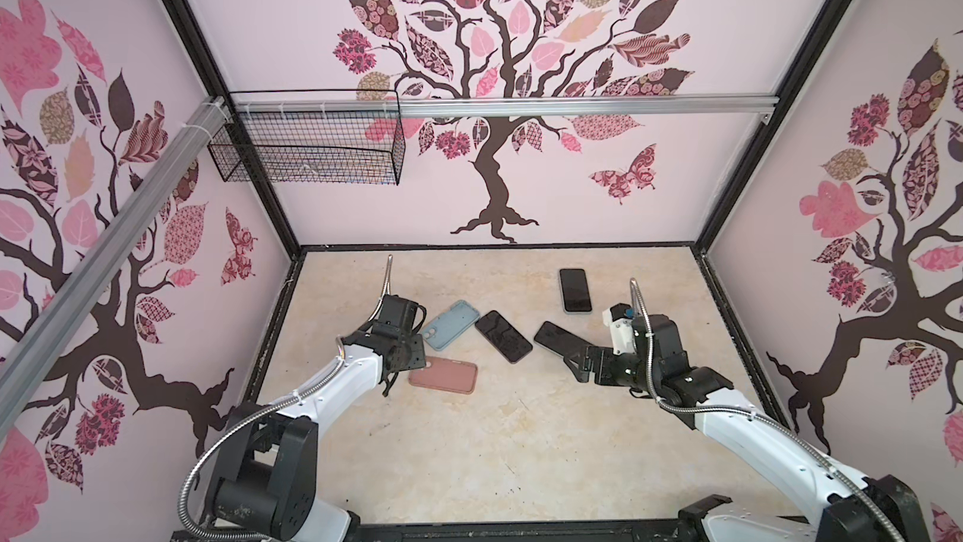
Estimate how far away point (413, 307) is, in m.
0.748
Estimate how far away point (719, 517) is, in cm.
62.9
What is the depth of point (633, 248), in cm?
125.3
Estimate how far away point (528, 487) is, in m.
0.829
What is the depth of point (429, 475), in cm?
84.3
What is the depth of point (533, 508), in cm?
80.6
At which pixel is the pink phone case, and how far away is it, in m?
(575, 296), 1.140 m
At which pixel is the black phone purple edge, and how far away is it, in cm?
(512, 350), 100.1 cm
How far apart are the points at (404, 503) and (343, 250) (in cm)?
71.9
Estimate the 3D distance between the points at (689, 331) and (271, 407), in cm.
94.9
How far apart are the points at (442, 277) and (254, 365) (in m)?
0.510
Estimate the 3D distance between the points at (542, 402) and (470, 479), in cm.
22.2
